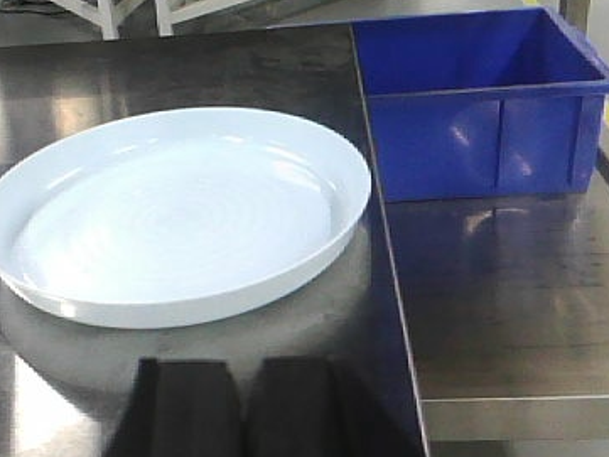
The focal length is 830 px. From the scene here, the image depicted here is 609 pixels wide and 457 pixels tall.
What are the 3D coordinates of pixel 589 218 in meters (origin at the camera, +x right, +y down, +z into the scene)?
(0.370, -0.014, 1.129)

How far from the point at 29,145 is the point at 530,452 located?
3.266ft

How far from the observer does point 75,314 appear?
322mm

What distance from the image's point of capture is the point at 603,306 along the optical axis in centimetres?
97.8

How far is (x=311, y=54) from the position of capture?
574 millimetres

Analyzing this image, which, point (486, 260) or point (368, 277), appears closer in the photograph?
point (368, 277)

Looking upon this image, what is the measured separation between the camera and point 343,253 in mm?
367

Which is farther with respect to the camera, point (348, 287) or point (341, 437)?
point (348, 287)

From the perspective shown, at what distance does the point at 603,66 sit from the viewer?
44.87 inches

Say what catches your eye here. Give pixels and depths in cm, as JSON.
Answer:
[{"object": "blue bin", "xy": [486, 93], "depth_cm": 111.3}]

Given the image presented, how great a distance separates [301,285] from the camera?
34.0cm

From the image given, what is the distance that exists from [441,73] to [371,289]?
3.636 feet

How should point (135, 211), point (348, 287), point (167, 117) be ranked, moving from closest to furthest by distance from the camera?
1. point (348, 287)
2. point (135, 211)
3. point (167, 117)

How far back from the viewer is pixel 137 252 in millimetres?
374

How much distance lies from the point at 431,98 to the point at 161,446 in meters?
1.063

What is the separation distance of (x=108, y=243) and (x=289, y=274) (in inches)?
3.96

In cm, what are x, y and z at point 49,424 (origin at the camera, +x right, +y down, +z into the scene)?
(-8.7, 6.7, 28.6)

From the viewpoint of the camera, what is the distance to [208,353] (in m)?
0.317
